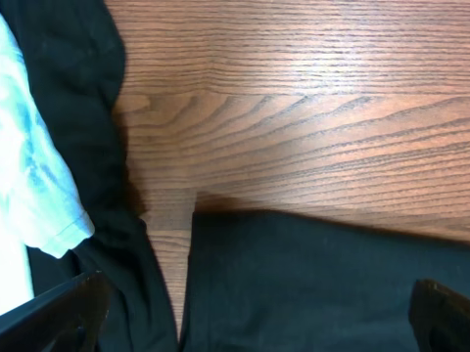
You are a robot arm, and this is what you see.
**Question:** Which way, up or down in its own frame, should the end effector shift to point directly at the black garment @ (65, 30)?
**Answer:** Move up.

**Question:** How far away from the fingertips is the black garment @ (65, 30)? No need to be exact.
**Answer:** Estimated at 10 in.

